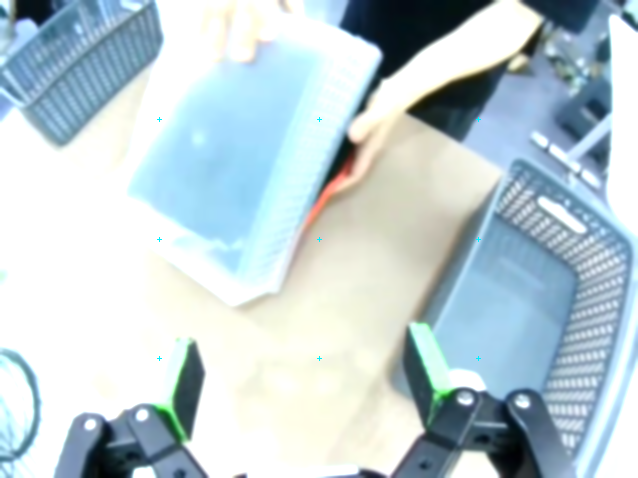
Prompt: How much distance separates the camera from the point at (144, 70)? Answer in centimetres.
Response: Measured from the camera, the point at (144, 70) is 56.2 cm away.

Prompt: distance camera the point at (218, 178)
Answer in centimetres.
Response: The point at (218, 178) appears at a camera distance of 32.5 cm.

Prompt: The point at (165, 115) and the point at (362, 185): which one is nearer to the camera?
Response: Of the point at (165, 115) and the point at (362, 185), the lower depth value goes to the point at (165, 115).

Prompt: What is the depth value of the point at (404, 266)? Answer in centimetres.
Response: Seen from the camera, the point at (404, 266) lies at a depth of 45.1 cm.

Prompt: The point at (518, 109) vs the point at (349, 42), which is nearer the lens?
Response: Between the point at (518, 109) and the point at (349, 42), the one more in the foreground is the point at (349, 42).

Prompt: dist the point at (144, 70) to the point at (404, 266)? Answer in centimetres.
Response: The 3D distance between the point at (144, 70) and the point at (404, 266) comes to 57.0 cm.

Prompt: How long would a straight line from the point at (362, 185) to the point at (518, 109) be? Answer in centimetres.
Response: The point at (518, 109) lies at a distance from the point at (362, 185) of about 186.2 cm.

